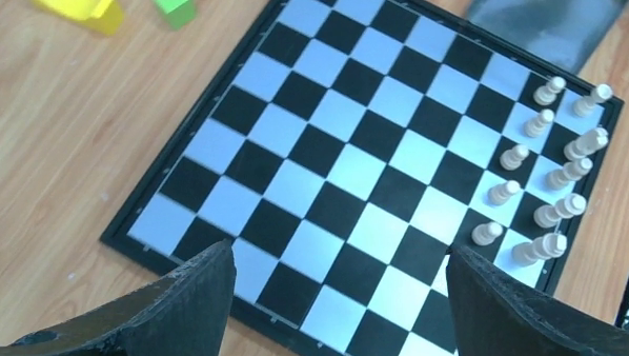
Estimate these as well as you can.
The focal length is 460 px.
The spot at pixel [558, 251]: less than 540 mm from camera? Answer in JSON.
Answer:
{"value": true}
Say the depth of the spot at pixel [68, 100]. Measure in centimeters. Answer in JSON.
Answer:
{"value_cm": 39.5}
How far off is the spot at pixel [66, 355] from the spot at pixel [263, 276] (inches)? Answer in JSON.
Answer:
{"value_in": 10.7}
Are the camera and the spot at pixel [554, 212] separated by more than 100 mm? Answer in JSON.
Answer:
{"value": true}
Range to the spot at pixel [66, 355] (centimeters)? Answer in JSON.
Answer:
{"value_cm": 6.2}
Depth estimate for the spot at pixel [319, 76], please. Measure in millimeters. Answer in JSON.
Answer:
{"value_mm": 384}
